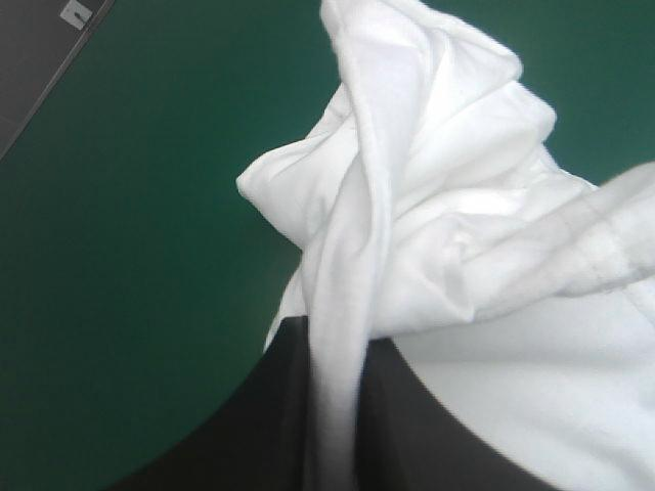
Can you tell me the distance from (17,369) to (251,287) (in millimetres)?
250

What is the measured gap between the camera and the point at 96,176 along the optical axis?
0.49 metres

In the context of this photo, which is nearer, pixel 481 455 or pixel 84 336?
pixel 481 455

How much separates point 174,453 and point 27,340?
46.7 cm

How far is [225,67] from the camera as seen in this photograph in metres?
0.45

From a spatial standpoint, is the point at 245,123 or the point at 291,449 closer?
the point at 291,449

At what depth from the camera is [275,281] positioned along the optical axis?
0.35 m

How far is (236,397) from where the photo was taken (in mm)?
84

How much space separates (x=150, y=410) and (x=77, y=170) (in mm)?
264

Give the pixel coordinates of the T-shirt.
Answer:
[409,204]

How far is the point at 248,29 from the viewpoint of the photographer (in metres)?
0.45

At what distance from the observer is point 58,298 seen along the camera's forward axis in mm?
454

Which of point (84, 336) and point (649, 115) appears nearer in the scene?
point (649, 115)

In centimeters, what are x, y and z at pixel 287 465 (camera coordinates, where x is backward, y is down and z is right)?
(-6.6, 3.2, -0.5)

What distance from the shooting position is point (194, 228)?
0.40 metres

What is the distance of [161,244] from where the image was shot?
41.5cm

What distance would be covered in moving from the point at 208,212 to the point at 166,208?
0.05 metres

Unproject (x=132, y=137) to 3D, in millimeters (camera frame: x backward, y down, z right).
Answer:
(-481, -80, -183)
